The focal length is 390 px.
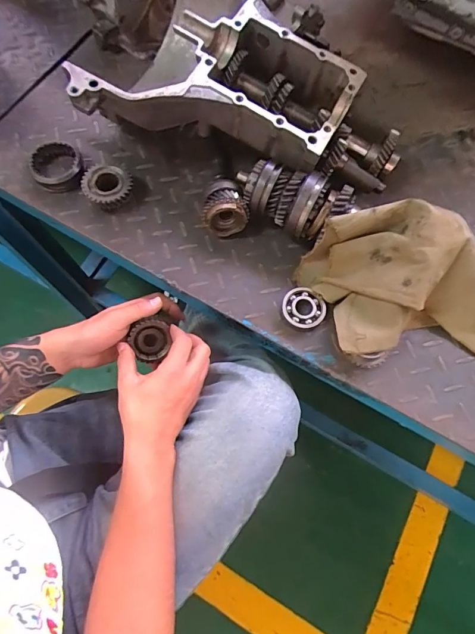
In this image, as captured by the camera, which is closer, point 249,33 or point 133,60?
point 249,33

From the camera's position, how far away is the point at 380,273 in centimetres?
43.4

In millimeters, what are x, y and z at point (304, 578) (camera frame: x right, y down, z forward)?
(164, 640, 959)

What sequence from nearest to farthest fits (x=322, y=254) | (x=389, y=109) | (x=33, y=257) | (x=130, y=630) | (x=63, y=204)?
1. (x=130, y=630)
2. (x=322, y=254)
3. (x=63, y=204)
4. (x=389, y=109)
5. (x=33, y=257)

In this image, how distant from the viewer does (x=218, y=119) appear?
0.51 meters

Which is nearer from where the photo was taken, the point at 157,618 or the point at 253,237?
the point at 157,618

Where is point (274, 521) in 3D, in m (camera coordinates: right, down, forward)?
(0.094, 0.525, 1.008)

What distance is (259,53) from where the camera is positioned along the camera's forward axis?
51.4cm

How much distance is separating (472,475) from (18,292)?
146.0 centimetres

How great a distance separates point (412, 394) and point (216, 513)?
0.840 feet

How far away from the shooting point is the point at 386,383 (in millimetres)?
447

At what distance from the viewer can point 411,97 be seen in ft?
1.98

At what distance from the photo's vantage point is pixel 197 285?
1.597ft

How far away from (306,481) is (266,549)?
19.2cm

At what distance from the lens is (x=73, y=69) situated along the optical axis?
0.45m

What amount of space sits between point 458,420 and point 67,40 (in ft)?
2.63

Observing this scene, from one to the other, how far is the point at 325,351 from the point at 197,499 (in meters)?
0.22

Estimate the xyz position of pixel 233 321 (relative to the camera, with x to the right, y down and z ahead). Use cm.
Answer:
(-0.5, 0.5, 48.0)

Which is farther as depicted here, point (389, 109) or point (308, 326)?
point (389, 109)

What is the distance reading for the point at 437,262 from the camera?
40.5cm

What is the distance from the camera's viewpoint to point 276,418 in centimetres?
43.4

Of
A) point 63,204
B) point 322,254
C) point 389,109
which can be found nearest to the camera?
point 322,254

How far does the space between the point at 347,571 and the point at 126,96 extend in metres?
1.08
